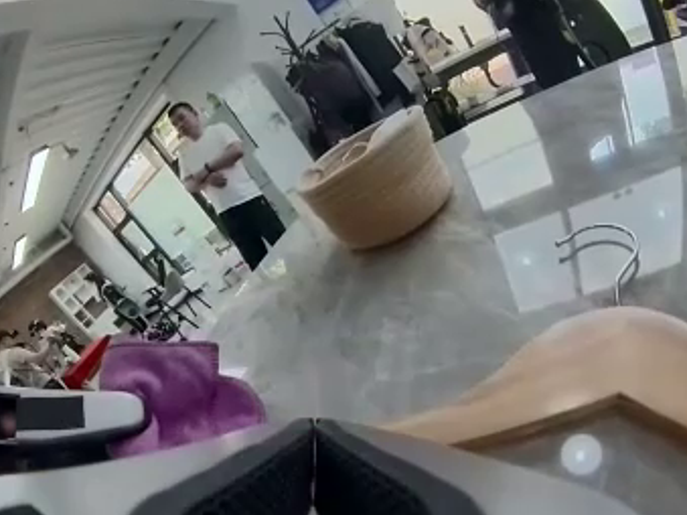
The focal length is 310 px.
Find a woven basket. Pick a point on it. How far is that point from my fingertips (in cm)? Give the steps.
Where the fingertips would meet: at (297, 415), depth ≈ 10.7 cm
Woven basket: at (371, 183), depth ≈ 26.8 cm
Forward = object depth − fingertip depth = 26.8 − 10.7 = 16.1 cm
Right of the fingertips ≈ 5.7 cm
Down from the fingertips ≈ -13.1 cm
Straight-line distance = √(forward² + right² + down²) = √(16.1² + 5.7² + (-13.1)²) = 21.5 cm
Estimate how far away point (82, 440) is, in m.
0.129
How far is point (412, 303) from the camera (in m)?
0.220
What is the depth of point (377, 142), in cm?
25.7
